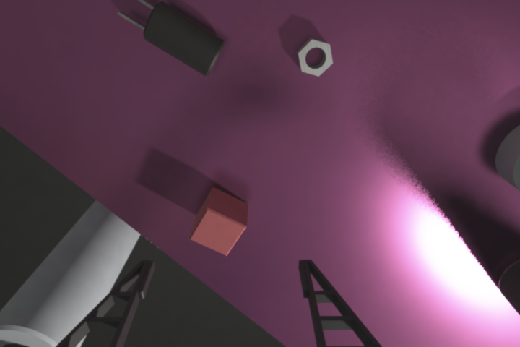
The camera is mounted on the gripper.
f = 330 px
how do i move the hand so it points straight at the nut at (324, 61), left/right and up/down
You'd go 0.056 m to the right and 0.065 m up.
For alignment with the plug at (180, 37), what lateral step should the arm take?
It's 0.030 m to the left.
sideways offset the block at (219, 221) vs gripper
Probably 0.011 m to the left.
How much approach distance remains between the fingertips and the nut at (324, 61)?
0.105 m in the pointing direction.
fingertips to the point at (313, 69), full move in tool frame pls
That's 0.049 m to the right, 0.061 m up and 0.104 m forward.
